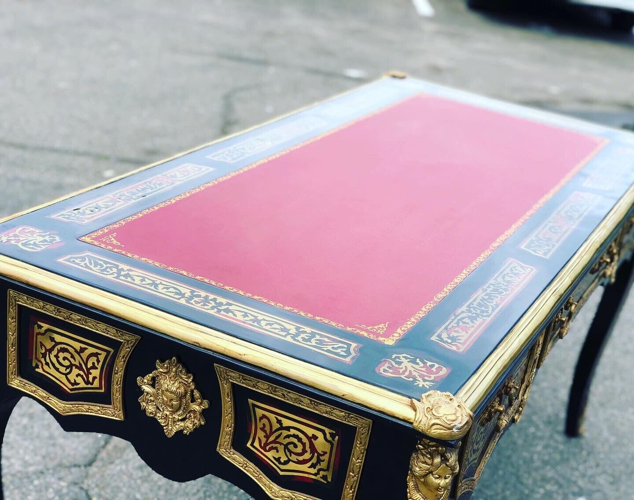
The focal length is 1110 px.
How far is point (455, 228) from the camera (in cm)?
219.4
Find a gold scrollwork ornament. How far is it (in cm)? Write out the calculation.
Position in the image: (172, 398)
Endpoints: (156, 360), (192, 430)
Apparent span = √((192 − 156)² + (430 − 360)²) = 79 px
Physical span ≈ 12.5 cm
Distance from the camera = focal length × physical span ÷ apparent span = 1110 × 12.5 ÷ 79 = 175.6 cm
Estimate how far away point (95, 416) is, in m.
1.866
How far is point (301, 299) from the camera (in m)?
1.847
